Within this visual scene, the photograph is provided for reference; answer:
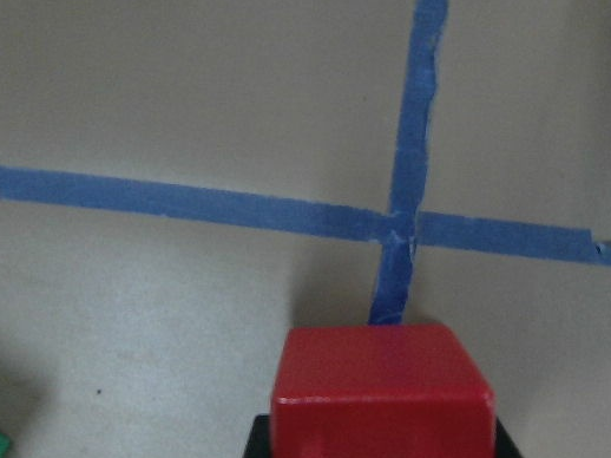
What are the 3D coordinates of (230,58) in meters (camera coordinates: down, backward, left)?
(-0.049, -0.158, 0.021)

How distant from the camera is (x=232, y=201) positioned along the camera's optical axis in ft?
0.535

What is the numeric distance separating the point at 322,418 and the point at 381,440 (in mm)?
14

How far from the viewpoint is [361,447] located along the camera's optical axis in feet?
0.387

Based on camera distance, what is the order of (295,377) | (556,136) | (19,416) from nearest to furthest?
(295,377) < (556,136) < (19,416)

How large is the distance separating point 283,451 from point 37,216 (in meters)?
0.105

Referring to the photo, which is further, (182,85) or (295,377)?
(182,85)

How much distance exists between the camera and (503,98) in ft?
0.498

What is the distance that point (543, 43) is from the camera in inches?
5.86

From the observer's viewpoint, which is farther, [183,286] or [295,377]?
[183,286]

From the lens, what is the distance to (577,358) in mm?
159

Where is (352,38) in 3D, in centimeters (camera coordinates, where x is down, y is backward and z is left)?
(-5.3, -15.4, -1.3)

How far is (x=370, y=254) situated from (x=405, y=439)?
58mm

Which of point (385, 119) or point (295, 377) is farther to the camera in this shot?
point (385, 119)

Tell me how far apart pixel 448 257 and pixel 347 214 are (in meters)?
0.033

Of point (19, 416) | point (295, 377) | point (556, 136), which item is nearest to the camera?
point (295, 377)

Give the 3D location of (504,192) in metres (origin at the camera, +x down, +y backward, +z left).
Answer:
(-0.010, -0.155, -0.057)

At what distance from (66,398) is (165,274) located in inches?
2.07

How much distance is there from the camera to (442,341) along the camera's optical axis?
5.79 inches

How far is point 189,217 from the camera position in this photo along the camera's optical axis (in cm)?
16.5

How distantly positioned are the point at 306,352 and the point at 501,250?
0.212 feet

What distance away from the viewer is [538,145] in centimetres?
15.2

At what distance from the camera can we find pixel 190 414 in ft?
0.569
